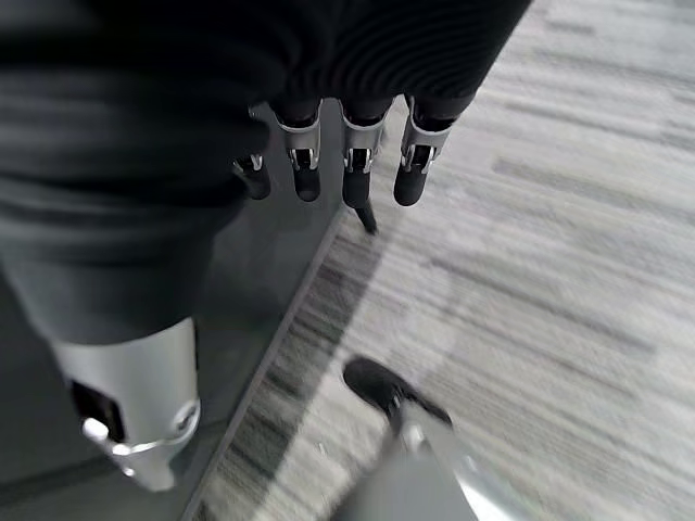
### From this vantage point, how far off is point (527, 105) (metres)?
Approximately 0.623 metres.

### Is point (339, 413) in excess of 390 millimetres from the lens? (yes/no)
Yes

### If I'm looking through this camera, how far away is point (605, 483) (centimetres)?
It's about 45.2 centimetres away.

